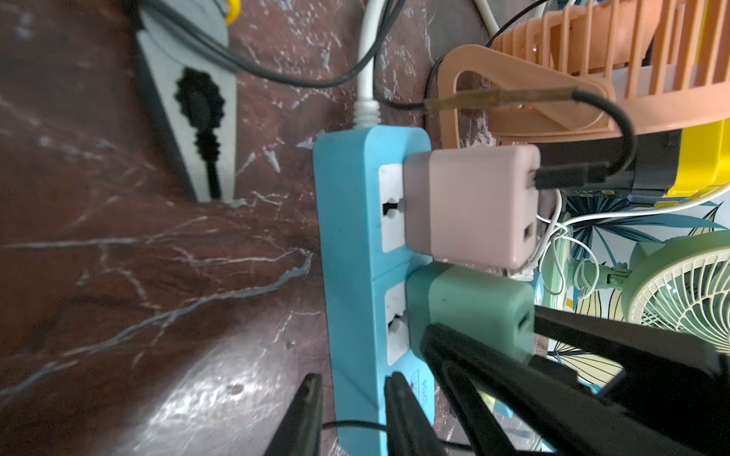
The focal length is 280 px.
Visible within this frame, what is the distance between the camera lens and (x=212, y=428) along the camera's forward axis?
0.10 metres

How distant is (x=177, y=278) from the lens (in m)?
0.09

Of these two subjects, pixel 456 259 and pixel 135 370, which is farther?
pixel 456 259

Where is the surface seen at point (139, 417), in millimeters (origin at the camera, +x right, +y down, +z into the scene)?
(-69, 54, 84)

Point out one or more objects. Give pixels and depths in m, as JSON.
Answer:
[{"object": "green adapter", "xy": [474, 305], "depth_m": 0.110}, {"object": "pink adapter", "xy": [470, 204], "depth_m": 0.106}, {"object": "light blue power strip", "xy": [351, 244], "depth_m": 0.119}]

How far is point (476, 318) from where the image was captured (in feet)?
0.36

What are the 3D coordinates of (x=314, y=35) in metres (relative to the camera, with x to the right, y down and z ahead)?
(-0.022, -0.077, 0.118)

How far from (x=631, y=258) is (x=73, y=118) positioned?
2.460 ft

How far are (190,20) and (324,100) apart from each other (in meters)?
0.06

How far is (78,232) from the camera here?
7.0 cm

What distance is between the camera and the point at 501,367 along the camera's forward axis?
98 mm

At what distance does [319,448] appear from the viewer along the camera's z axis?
0.09 m

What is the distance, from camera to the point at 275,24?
0.10 m

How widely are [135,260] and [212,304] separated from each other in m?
0.03

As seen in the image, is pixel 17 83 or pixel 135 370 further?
pixel 135 370

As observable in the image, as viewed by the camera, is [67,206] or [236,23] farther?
[236,23]

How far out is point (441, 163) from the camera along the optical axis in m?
0.11

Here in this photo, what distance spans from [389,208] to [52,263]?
10.3 centimetres
